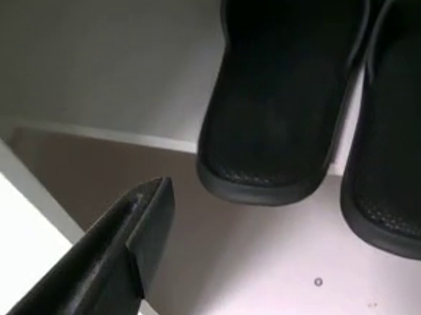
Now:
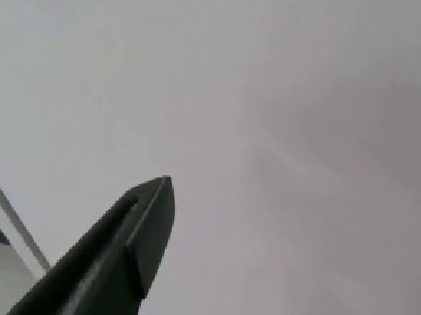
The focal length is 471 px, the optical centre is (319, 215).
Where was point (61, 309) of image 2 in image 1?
on the gripper
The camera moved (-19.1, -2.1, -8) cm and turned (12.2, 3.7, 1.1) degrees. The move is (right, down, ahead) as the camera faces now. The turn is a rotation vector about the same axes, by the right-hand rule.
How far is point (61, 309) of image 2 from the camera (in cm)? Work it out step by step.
Same point in image 1: it moves with the camera, so can't triangulate
Depth by eye ≈ 8.0 cm
